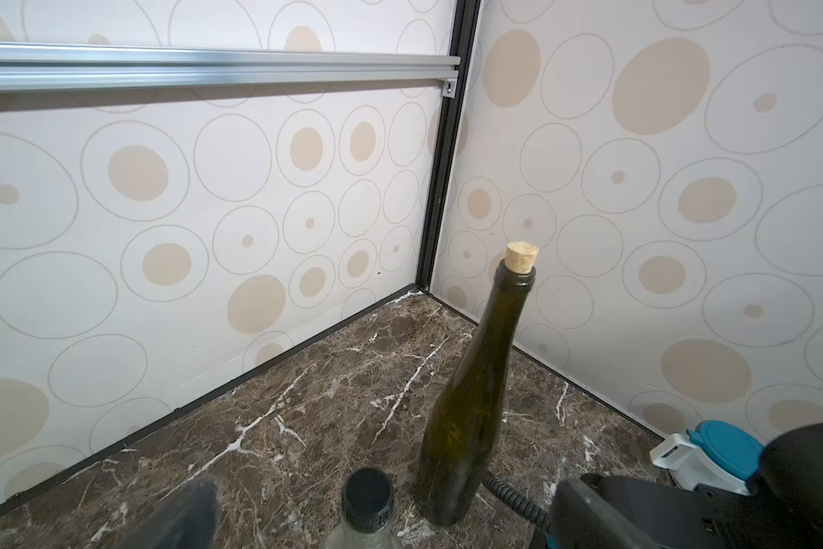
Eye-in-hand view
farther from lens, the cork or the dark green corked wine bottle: the dark green corked wine bottle
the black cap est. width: 2.7 centimetres
